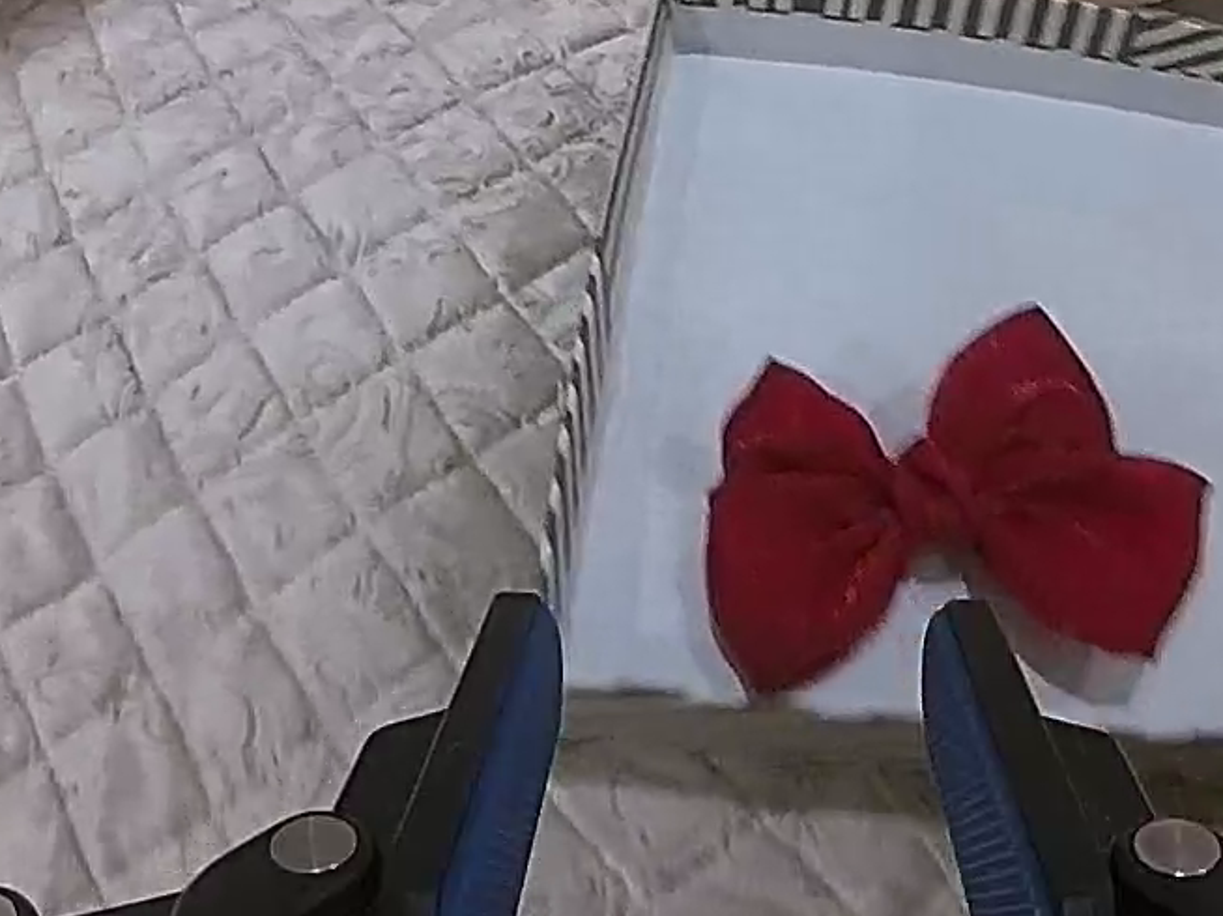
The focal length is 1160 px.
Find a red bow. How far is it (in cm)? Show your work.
Pixel: (1014, 475)
Opposite edges: (709, 519), (1190, 472)
Size in pixels = √((1190 - 709)² + (519 - 472)²) = 483 px
Physical size ≈ 10.6 cm
Distance = focal length × physical size / size in pixels = 1160 × 10.6 / 483 = 25.5 cm
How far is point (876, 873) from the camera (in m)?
0.212
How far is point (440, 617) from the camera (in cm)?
24.0
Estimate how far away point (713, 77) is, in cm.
34.8
